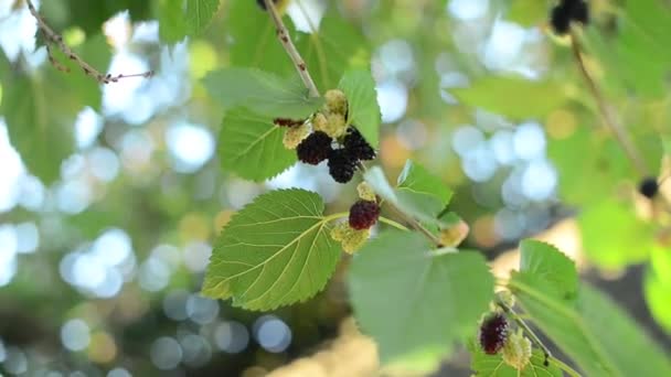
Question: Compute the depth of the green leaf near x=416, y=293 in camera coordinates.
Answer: 0.384 m

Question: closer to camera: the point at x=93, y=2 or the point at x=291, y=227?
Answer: The point at x=291, y=227

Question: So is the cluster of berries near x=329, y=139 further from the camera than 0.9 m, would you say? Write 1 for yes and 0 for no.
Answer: 0

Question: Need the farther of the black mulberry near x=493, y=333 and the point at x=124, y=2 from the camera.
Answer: The point at x=124, y=2

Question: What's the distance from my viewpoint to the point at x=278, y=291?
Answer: 0.501 m

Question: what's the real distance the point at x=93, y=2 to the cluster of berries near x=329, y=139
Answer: 0.246 m

